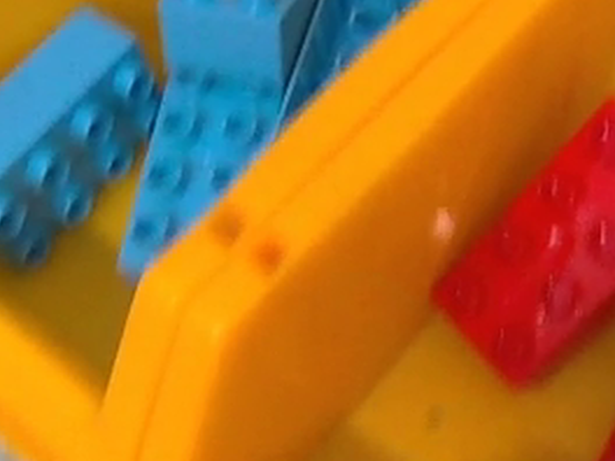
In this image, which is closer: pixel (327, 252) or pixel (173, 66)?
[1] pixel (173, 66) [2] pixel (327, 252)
2

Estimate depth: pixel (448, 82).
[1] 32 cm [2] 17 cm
2

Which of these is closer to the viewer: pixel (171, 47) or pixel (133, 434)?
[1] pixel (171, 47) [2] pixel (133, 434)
2

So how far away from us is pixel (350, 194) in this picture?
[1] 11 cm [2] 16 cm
2

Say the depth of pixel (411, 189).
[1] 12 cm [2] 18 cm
2

